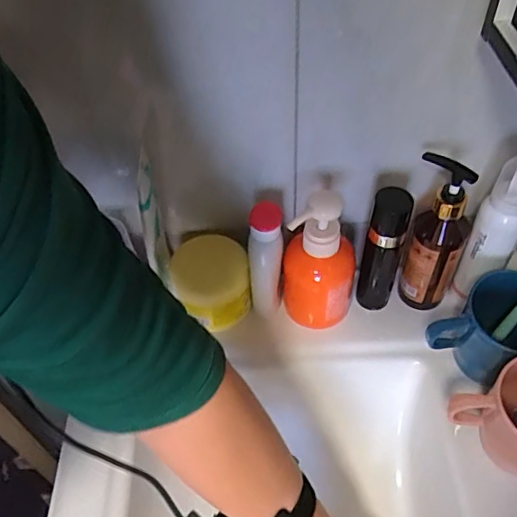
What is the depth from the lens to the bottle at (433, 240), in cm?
52.2
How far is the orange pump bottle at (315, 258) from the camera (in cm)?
52.7
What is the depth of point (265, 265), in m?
0.513
